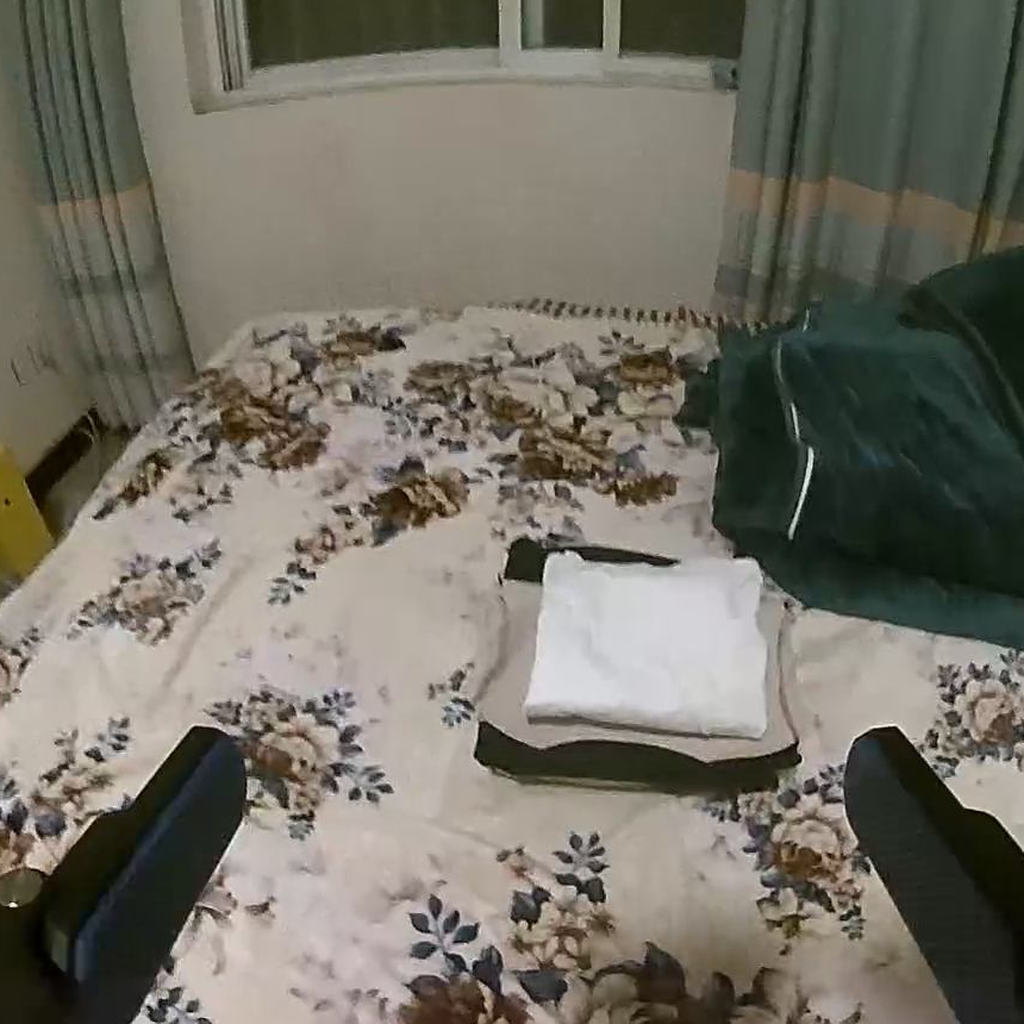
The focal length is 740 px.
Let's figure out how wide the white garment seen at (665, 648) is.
Side to side, the width of the white garment seen at (665, 648) is about 221 millimeters.
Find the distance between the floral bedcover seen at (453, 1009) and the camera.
The camera sees the floral bedcover seen at (453, 1009) at a depth of 546 millimeters.
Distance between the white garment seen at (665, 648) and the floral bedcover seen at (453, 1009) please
Straight-line distance, the white garment seen at (665, 648) to the floral bedcover seen at (453, 1009): 393 millimeters.
